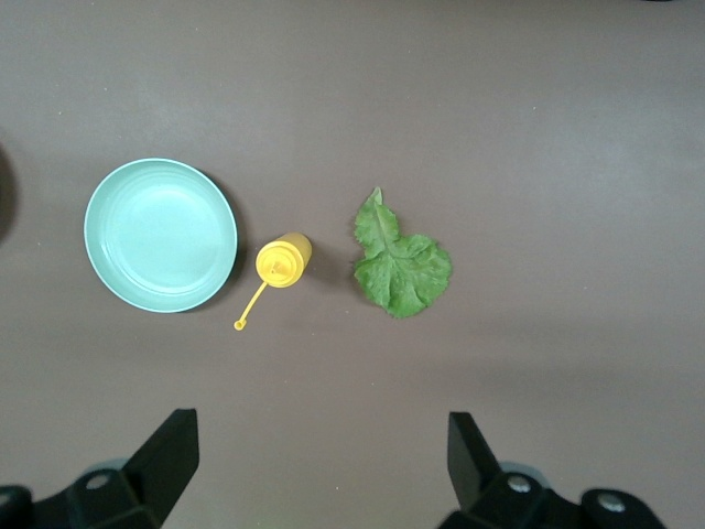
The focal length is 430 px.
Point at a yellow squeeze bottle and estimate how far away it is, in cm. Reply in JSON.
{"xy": [282, 259], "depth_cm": 41.9}
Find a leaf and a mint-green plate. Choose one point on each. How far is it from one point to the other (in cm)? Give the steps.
Leaf: pixel (402, 274), depth ≈ 56.1 cm
Mint-green plate: pixel (160, 231), depth ≈ 56.3 cm
Difference in the image plane ≈ 32.5 cm
Depth difference = 56.3 - 56.1 = 0.2 cm
Total distance = √(difference in the image plane² + depth difference²) = √(32.5² + 0.2²) = 32.5 cm
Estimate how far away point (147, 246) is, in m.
0.565
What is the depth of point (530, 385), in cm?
59.2
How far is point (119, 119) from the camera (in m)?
0.547
